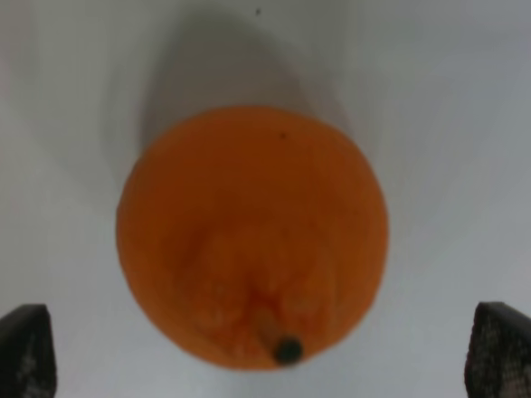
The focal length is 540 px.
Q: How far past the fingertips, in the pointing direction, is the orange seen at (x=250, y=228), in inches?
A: 1.0
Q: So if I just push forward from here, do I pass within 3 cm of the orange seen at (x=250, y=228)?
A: Yes
